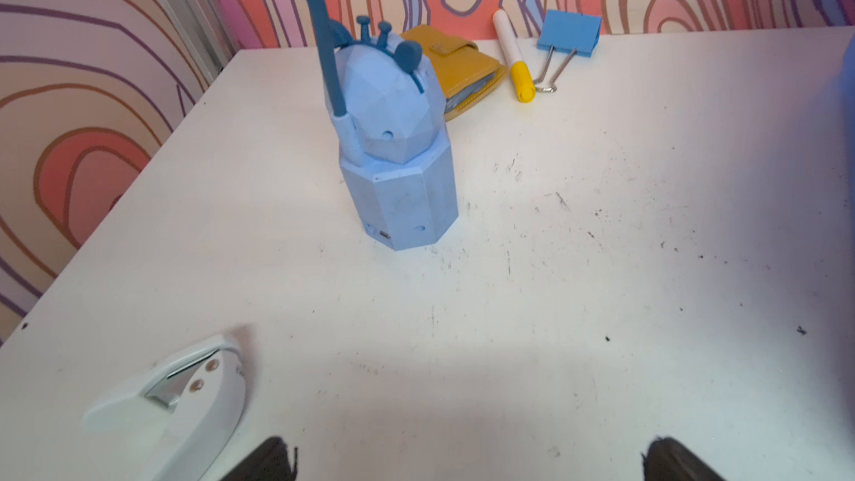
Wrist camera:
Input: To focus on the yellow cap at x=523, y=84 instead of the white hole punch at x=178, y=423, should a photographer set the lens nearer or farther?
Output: Farther
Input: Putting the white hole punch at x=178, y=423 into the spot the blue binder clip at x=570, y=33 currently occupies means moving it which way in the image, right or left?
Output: Right
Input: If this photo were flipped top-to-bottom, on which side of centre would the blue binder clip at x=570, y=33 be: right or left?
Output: Right
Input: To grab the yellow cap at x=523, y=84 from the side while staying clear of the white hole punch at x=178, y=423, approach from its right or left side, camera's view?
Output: Right
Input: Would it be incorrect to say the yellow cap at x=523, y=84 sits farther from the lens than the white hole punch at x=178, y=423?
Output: No
